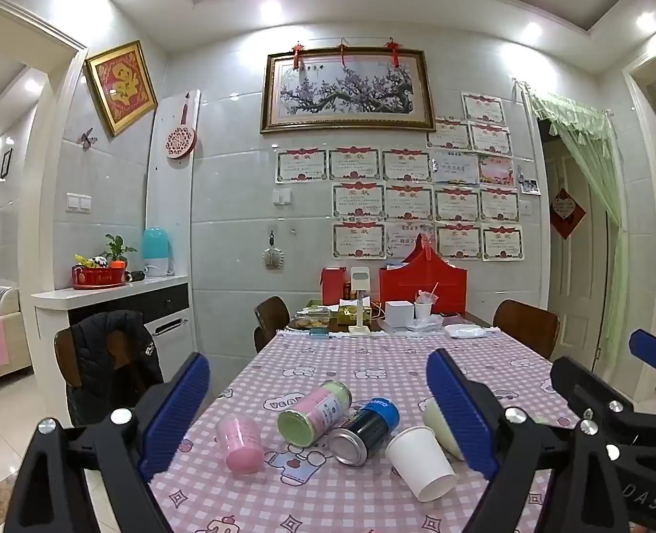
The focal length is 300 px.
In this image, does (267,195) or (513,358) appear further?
(267,195)

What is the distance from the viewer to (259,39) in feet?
4.87

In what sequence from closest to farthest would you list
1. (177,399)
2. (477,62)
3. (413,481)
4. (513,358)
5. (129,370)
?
1. (177,399)
2. (413,481)
3. (513,358)
4. (129,370)
5. (477,62)

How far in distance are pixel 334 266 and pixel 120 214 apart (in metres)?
1.25

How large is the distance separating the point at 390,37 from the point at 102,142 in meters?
1.78

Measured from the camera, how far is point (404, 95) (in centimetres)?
141.9

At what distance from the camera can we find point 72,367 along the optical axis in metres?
0.60

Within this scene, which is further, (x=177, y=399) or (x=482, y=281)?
(x=482, y=281)

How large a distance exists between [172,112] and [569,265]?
315.4cm

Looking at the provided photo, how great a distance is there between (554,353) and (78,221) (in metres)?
3.43

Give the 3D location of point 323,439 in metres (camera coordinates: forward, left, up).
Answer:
(0.411, 0.005, -0.272)

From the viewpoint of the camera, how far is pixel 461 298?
4.206 feet

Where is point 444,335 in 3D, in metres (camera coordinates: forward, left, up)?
(0.951, -0.405, -0.237)

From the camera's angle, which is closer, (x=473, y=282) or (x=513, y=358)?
(x=513, y=358)

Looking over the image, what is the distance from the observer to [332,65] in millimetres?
1445

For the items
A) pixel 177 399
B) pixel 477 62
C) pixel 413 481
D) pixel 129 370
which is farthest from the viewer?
pixel 477 62

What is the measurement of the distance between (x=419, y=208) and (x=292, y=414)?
1.31 metres

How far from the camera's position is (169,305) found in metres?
1.39

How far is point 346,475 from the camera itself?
1.064 ft

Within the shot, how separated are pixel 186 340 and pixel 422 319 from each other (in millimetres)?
1269

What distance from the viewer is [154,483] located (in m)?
0.26

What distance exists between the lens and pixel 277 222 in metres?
1.54

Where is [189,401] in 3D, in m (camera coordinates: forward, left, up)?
(0.088, 0.049, -0.048)
